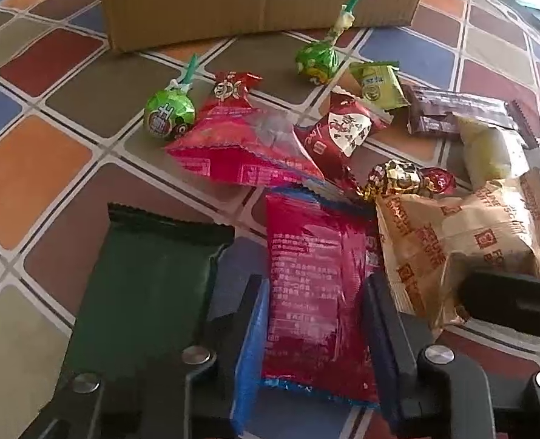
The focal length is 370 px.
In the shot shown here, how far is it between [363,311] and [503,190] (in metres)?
0.076

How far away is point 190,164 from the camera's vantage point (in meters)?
0.132

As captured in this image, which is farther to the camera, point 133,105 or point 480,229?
point 133,105

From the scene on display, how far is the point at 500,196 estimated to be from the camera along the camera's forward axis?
0.122 metres

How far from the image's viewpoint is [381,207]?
5.53 inches

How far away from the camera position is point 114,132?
18.1 cm

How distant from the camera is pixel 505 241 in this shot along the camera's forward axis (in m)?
0.109

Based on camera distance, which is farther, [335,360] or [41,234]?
[41,234]

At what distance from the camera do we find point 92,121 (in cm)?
18.4

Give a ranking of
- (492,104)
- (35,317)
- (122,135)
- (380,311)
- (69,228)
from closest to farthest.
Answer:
(380,311)
(35,317)
(69,228)
(122,135)
(492,104)

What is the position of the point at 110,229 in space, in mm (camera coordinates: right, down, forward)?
(-64, 5, 139)

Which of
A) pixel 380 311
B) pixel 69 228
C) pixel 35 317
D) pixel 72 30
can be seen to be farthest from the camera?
pixel 72 30

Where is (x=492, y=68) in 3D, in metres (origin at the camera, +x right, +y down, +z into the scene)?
(0.179, -0.122, 0.246)

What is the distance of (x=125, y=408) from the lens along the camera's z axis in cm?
6.8

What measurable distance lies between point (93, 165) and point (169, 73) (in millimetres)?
79

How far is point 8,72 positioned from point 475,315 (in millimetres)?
314

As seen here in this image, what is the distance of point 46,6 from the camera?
267mm

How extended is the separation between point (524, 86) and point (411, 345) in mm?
270

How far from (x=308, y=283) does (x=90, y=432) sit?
8.5 cm

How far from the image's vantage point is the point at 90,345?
11.5 centimetres

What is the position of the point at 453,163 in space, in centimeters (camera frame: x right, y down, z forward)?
(9.9, -2.9, 18.3)

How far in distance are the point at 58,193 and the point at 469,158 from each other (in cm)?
20.3

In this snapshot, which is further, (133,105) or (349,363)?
(133,105)
